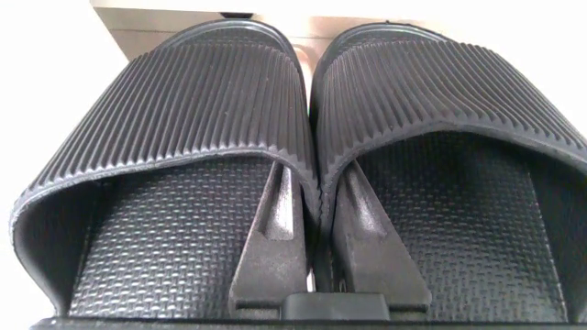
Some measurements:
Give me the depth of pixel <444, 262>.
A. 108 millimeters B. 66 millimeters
A
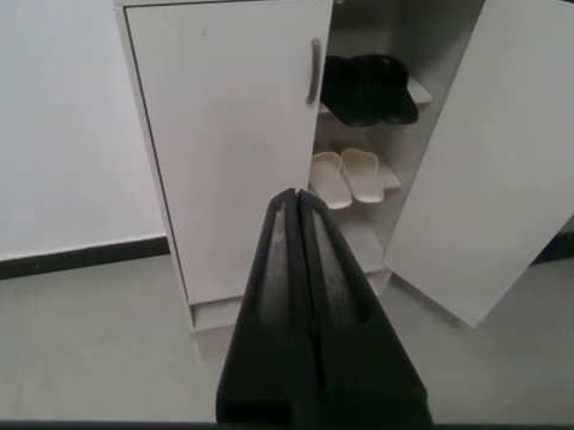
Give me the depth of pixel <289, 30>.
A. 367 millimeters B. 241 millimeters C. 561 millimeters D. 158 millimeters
C
